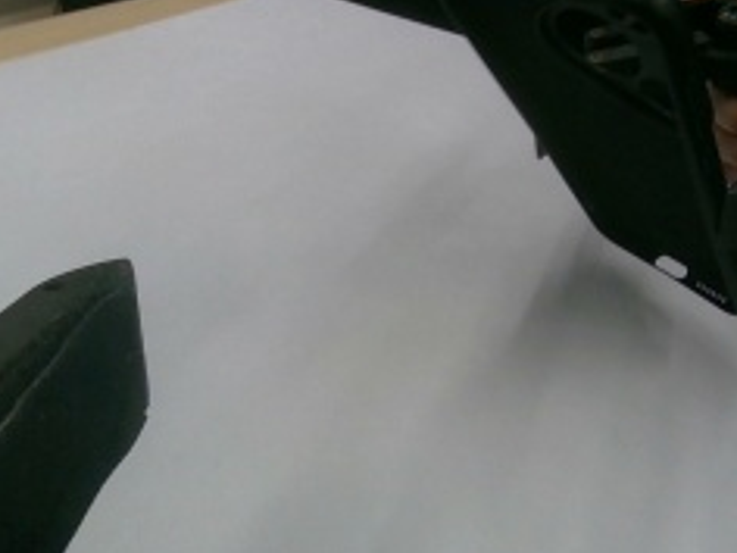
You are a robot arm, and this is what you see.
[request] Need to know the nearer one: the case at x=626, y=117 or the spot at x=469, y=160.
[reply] case at x=626, y=117
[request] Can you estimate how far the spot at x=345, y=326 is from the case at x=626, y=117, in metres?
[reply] 0.131
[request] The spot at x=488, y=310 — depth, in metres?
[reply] 0.289
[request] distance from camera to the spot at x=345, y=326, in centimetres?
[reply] 27.0
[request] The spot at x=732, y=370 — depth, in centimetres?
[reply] 27.8
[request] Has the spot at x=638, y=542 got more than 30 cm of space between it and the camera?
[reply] no
